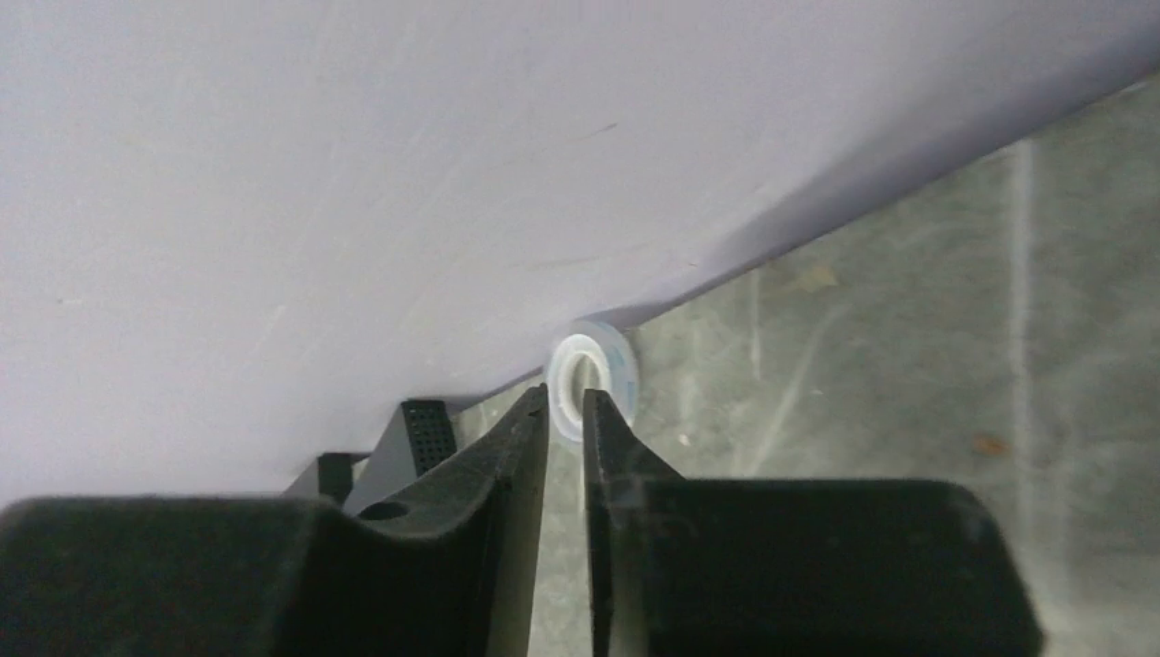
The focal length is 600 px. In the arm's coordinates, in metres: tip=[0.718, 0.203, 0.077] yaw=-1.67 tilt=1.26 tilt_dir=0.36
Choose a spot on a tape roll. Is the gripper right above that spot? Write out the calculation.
Tape roll: at (594, 342)
Where the gripper would land: (716, 402)
Gap right in the image ≈ -0.050 m
Gap up in the image ≈ 0.022 m
Image right, in the arm's axes = (cos(yaw), sin(yaw)) = (cos(-1.67), sin(-1.67)) = (-0.099, -0.995)
Image up, in the arm's axes = (-sin(yaw), cos(yaw)) = (0.995, -0.099)
Move = gap right * image right + gap up * image up = -0.050 * (-0.099, -0.995) + 0.022 * (0.995, -0.099) = (0.027, 0.048) m
Target = tip + move = (0.718, 0.203) + (0.027, 0.048) = (0.745, 0.251) m
Length of the move = sqrt(0.027^2 + 0.048^2) = 0.055 m
Lined up (within 0.02 m)? 0.055 >= 0.02, so no
